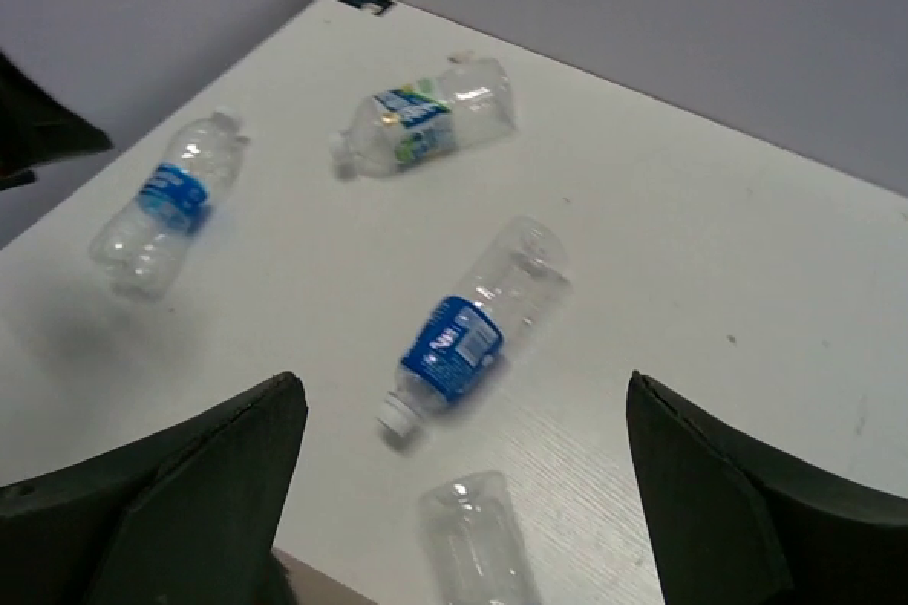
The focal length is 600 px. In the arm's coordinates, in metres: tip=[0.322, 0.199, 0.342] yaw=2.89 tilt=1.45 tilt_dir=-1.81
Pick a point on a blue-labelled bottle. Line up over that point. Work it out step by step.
Blue-labelled bottle: pixel (515, 281)
Going straight down, the gripper lands at: (547, 590)
Gap right in the image ≈ -0.018 m
Gap up in the image ≈ 0.264 m
Image right, in the arm's axes = (cos(yaw), sin(yaw)) = (cos(2.89), sin(2.89)) = (-0.969, 0.249)
Image up, in the arm's axes = (-sin(yaw), cos(yaw)) = (-0.249, -0.969)
Move = gap right · image right + gap up · image up = -0.018 · (-0.969, 0.249) + 0.264 · (-0.249, -0.969) = (-0.048, -0.260) m
New position = tip + move = (0.322, 0.199) + (-0.048, -0.260) = (0.274, -0.061) m
Distance to move = √((-0.048)² + (-0.260)²) = 0.264 m
Lined up already (within 0.02 m)? 0.264 ≥ 0.02, so no
